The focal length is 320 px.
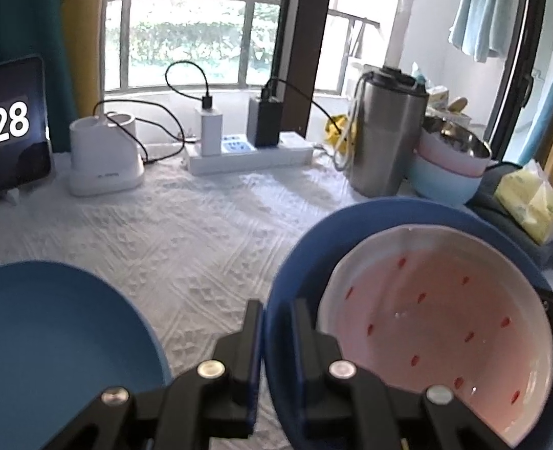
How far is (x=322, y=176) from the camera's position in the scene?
0.434m

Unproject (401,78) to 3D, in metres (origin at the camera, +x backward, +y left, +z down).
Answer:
(-0.341, -0.157, -0.184)

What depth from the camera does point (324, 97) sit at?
209.0cm

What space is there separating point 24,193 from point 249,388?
0.394 metres

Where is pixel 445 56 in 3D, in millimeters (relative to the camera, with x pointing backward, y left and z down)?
(-2015, -1370, -1381)

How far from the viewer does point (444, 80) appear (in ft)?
6.981

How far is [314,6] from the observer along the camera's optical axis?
459mm

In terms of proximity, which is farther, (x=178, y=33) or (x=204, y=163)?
(x=178, y=33)

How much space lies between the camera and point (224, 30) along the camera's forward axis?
1639 millimetres

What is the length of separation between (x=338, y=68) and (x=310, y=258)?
2312 mm

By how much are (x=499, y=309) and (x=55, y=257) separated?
34.2 centimetres

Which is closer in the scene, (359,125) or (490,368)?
(490,368)

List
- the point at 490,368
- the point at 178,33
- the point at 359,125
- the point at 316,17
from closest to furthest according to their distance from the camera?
the point at 490,368
the point at 359,125
the point at 316,17
the point at 178,33

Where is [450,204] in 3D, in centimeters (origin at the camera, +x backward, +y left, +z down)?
(-38.8, -24.2, -3.0)

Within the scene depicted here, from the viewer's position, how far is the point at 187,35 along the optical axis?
1.586m

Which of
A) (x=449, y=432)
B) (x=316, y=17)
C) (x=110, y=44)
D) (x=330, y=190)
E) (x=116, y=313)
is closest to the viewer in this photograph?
(x=449, y=432)

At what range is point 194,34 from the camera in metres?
1.595

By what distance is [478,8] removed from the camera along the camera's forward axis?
1.190 m

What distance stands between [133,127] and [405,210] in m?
0.339

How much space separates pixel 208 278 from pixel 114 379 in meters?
0.118

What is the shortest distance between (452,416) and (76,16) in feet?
1.566

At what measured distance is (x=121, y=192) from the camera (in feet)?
1.108

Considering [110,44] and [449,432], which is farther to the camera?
[110,44]
